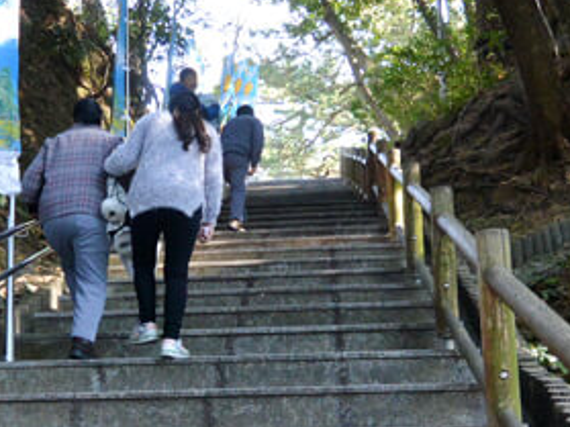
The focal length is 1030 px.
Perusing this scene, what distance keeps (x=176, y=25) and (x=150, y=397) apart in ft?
51.7

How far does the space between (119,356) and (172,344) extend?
0.65m

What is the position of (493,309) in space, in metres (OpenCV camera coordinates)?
(0.75, 0.35, 3.77)

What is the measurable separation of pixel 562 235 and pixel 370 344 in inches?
146

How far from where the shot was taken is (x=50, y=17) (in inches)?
657

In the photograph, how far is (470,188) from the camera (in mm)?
11268

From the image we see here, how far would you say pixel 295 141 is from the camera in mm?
47043

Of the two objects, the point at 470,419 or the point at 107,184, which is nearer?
the point at 470,419

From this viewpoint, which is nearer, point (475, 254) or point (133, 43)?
point (475, 254)

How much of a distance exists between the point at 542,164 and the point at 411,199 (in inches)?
149

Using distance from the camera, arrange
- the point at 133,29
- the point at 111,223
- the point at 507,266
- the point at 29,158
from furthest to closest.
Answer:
the point at 133,29 > the point at 29,158 > the point at 111,223 > the point at 507,266

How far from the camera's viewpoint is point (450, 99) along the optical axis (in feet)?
44.7

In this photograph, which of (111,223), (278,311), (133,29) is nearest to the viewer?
(111,223)

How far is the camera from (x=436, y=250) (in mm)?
5254

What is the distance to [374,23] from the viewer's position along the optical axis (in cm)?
2733

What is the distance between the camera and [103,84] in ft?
60.2

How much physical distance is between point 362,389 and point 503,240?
3.39 feet

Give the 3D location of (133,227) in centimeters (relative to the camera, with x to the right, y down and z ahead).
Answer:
(-79, 8, 531)

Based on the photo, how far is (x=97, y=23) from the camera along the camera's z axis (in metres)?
19.9

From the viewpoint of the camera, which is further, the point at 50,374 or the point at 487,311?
the point at 50,374

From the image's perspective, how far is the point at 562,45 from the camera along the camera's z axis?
10.7 metres

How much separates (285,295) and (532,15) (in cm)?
463

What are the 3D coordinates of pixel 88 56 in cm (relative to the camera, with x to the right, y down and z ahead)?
(-337, -268, 1764)
